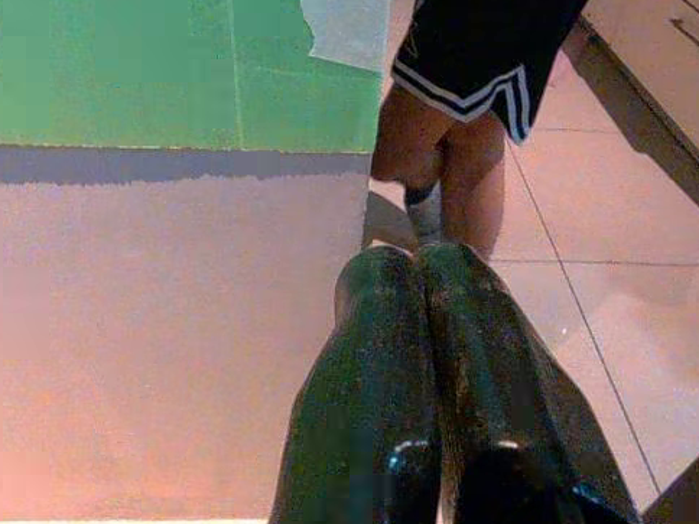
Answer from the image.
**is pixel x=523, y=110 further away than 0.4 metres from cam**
yes

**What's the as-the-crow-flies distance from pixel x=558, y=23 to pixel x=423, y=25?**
It comes to 13.6 centimetres.

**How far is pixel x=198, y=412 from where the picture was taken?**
The camera is 50.3 centimetres from pixel x=198, y=412.

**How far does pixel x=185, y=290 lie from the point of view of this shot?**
Somewhere near 40.3 centimetres.

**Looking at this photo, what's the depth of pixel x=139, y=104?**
Its depth is about 29.9 centimetres.

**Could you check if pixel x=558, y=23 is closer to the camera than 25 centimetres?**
no

